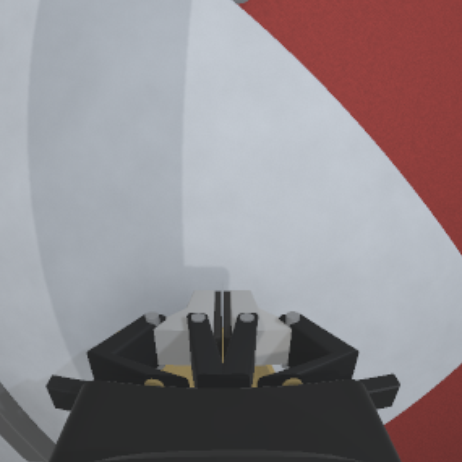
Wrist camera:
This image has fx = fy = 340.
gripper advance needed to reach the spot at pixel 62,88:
7.3 cm.
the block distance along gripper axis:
5.4 cm.
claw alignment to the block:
20.7 cm left, then 18.7 cm down.
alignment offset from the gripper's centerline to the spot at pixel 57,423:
16.6 cm left, then 20.5 cm down.
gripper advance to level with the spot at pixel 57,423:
7.6 cm.
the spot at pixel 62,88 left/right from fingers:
9.5 cm left.
